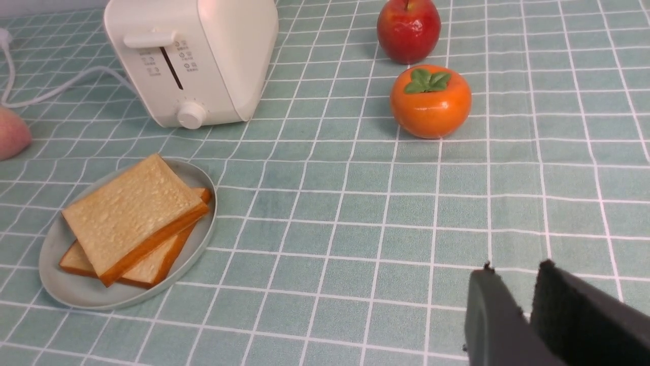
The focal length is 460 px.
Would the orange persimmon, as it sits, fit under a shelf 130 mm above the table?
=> Yep
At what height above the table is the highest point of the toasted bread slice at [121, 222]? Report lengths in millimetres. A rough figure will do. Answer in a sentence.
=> The top of the toasted bread slice at [121, 222] is 46 mm above the table.
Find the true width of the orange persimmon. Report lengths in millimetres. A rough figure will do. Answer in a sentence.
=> A gripper closing on the orange persimmon needs an opening of about 83 mm.
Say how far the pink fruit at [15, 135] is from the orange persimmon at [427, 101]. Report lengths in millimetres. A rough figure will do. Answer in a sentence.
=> Taking depth into account, the pink fruit at [15, 135] and the orange persimmon at [427, 101] are 536 mm apart.
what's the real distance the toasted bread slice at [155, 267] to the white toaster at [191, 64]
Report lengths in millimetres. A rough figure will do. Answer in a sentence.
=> A string stretched from the toasted bread slice at [155, 267] to the white toaster at [191, 64] would measure 217 mm.
